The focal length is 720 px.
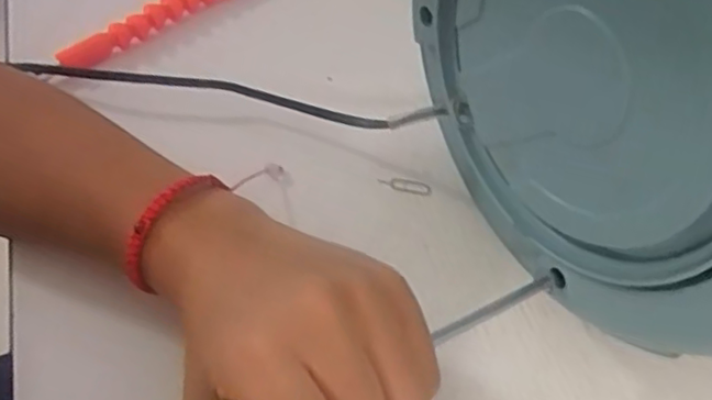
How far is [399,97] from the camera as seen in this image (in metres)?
0.437

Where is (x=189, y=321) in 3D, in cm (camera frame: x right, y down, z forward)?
(-6.5, 4.7, 28.0)

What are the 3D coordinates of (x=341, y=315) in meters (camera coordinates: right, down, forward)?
(-0.005, 0.039, 0.245)

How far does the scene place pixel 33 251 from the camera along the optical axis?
366 mm

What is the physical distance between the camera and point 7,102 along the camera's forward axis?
0.361 metres

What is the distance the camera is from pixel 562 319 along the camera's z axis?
0.359m

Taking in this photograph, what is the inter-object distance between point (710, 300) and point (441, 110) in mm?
157

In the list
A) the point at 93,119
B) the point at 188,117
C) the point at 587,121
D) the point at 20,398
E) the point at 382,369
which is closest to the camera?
the point at 382,369

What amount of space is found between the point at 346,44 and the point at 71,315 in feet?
0.786

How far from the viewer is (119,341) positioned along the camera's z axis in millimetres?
341

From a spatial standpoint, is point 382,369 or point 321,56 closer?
point 382,369

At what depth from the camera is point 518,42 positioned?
0.985ft

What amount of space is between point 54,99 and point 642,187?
28.1 cm

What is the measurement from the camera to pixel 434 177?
1.319 ft

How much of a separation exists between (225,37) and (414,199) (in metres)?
0.167

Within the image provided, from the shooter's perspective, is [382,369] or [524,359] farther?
[524,359]

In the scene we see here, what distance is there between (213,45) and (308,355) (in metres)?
0.278

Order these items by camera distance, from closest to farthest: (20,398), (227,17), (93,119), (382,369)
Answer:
(382,369) → (20,398) → (93,119) → (227,17)

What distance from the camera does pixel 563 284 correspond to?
1.068 feet

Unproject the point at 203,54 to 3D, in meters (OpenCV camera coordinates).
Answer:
(-0.096, -0.091, 0.452)

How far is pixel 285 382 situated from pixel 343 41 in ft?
0.960

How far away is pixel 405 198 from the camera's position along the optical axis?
0.398m

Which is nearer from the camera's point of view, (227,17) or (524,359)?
(524,359)
